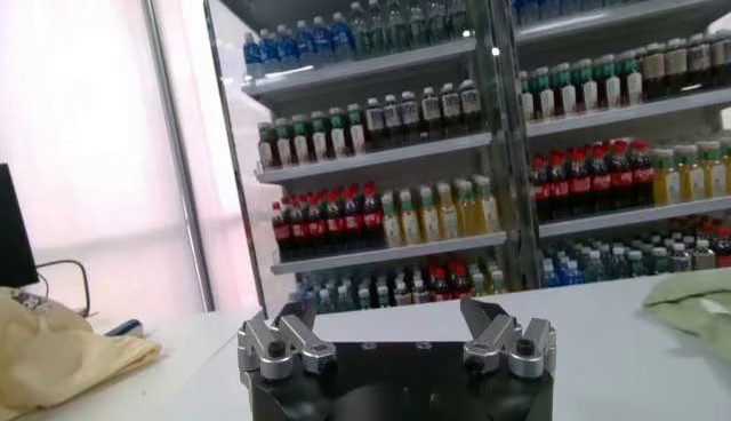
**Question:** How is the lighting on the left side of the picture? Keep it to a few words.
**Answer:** Very bright and washed out

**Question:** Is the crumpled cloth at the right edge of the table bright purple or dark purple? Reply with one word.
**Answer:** Green

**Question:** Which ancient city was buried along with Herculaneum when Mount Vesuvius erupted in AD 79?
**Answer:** Pompeii was buried along with Herculaneum in that eruption.

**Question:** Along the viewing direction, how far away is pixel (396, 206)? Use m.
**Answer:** 1.44 m.

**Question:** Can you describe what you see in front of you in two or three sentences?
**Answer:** Beyond my gripper there is a white table with a beige cloth-like item on the left and a pale green cloth on the right. Behind it stand shelves filled with rows of bottled drinks in several colours. A bright, pale window or curtain area is on the left.

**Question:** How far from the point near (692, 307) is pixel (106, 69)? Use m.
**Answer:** 2.51 m.

